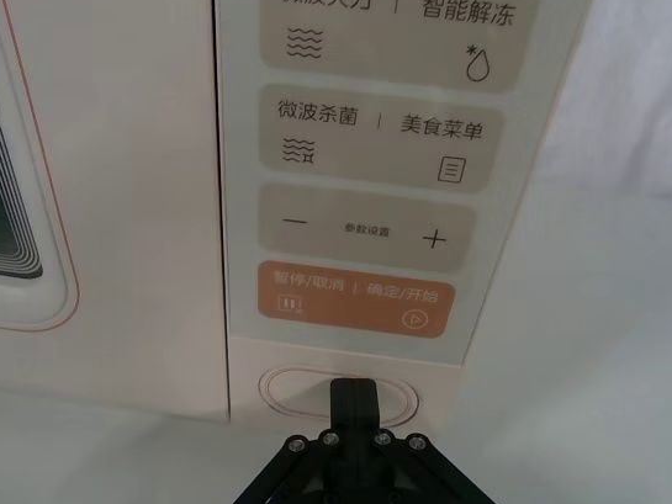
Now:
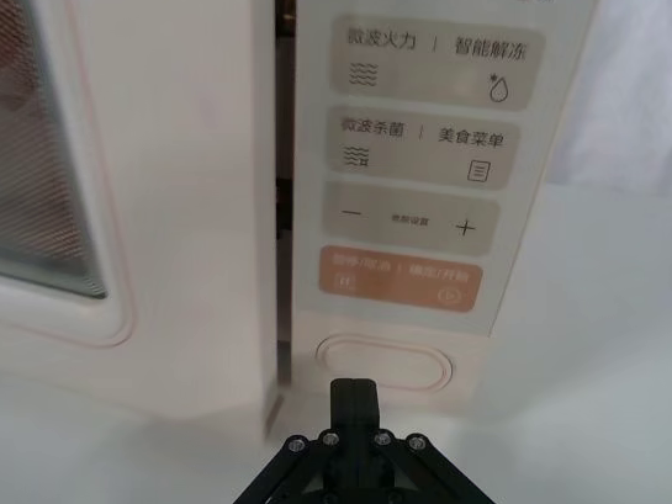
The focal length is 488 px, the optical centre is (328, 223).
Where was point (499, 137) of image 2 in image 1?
[478, 127]
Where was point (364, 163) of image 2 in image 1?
[308, 159]
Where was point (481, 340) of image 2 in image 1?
[452, 369]
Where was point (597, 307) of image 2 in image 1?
[571, 314]
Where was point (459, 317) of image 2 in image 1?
[427, 343]
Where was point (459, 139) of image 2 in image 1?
[427, 130]
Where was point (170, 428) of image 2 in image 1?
[85, 477]
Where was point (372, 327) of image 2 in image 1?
[325, 355]
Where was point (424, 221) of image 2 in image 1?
[385, 231]
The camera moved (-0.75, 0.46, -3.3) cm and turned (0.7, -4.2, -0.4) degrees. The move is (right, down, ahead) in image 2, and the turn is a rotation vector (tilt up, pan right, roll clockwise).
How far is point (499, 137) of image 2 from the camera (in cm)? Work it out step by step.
Match in image 1: (478, 127)
Lens distortion: small
Corrected for the turn = (478, 127) rotated by (-0.7, 4.2, 0.4) degrees = (518, 132)
Disparity in x = 518 - 499 = 19 px
Pixels from centre = 518 - 328 = 190 px
Depth = (focal length × move right - pixels from centre × move ahead) / disparity = (488 × (-0.75) - 190 × (-3.3)) / 19 = (-366 - (-627)) / 19 = 261 / 19 = 13.7 cm
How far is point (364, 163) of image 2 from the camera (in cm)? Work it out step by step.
Match in image 1: (308, 159)
Lens distortion: small
Corrected for the turn = (308, 159) rotated by (-0.7, 4.2, 0.4) degrees = (344, 165)
Disparity in x = 344 - 364 = -20 px
Pixels from centre = 344 - 328 = 16 px
Depth = (focal length × move right - pixels from centre × move ahead) / disparity = (488 × (-0.75) - 16 × (-3.3)) / (-20) = (-366 - (-52.8)) / (-20) = -313.2 / (-20) = 15.7 cm
